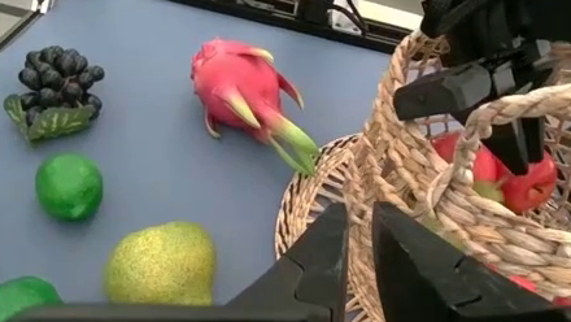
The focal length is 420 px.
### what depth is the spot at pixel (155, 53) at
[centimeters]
Its depth is about 55.9 centimeters.

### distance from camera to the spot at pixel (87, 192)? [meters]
Estimated at 0.361 meters.

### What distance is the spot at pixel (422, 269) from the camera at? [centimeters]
I'd estimate 6.8 centimeters.

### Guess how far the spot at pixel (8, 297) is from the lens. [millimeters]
275 millimeters.

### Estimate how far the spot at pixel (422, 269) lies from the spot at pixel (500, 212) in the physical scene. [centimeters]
About 17.2 centimeters.

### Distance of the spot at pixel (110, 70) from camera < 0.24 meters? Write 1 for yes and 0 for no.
0

